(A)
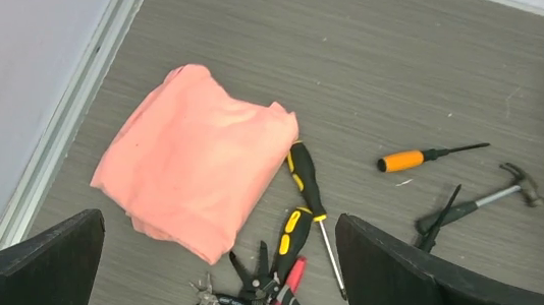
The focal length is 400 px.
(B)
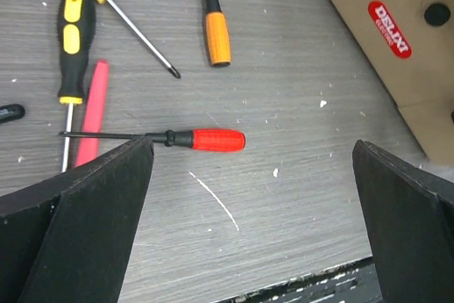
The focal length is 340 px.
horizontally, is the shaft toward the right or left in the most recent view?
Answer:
left
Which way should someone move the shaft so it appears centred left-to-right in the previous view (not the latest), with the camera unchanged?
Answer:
left
